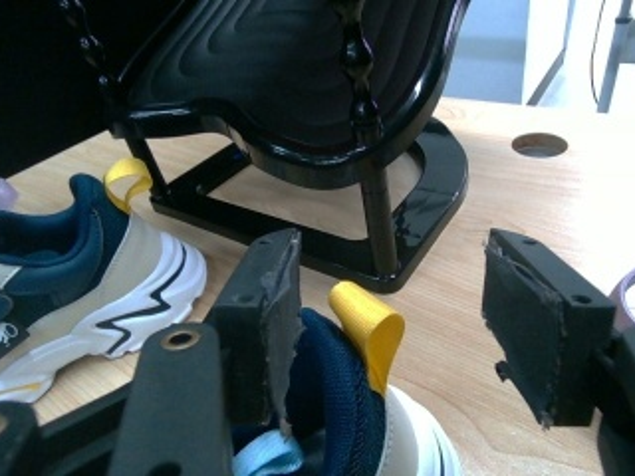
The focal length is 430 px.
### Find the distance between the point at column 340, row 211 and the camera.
367 mm

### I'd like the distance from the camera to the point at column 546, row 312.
73 mm

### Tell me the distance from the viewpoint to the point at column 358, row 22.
190 mm

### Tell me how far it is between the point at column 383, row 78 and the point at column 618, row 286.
162 mm

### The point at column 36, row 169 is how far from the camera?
569 mm

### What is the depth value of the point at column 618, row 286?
182 mm

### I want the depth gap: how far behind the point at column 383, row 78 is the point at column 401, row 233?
64 mm

